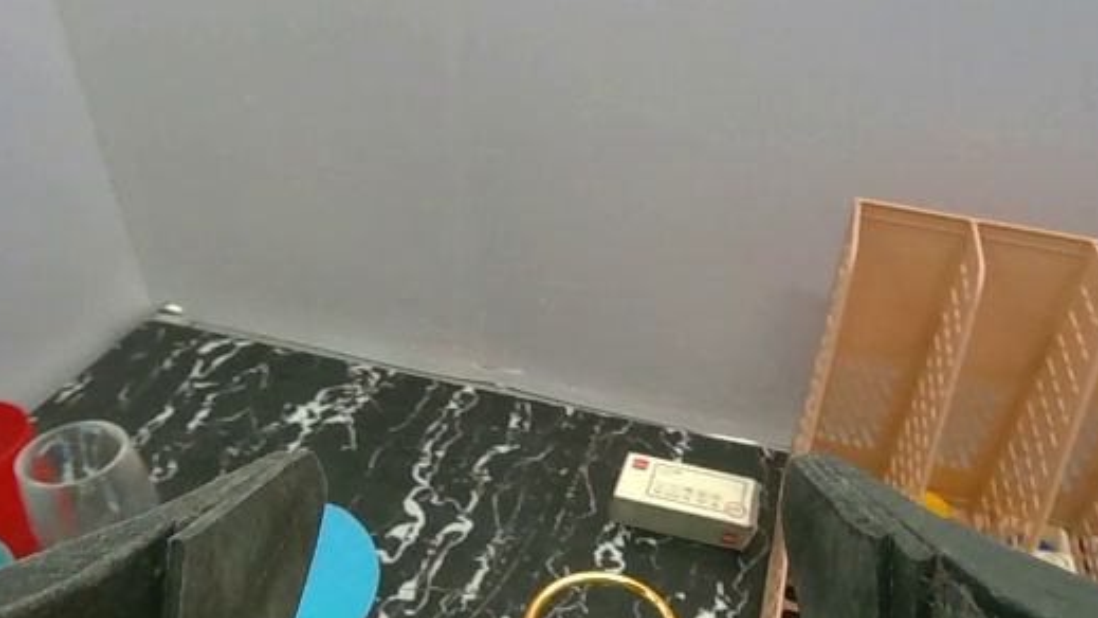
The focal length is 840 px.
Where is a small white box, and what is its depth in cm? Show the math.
Location: (669, 498)
Endpoints: (617, 486), (755, 516)
Size in pixels = √((755 - 617)² + (516 - 486)²) = 141 px
Physical size ≈ 11.4 cm
Distance from the camera = focal length · physical size / size in pixels = 840 · 11.4 / 141 = 67.9 cm
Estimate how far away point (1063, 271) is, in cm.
57.4
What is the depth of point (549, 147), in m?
0.712
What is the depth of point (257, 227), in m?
0.838
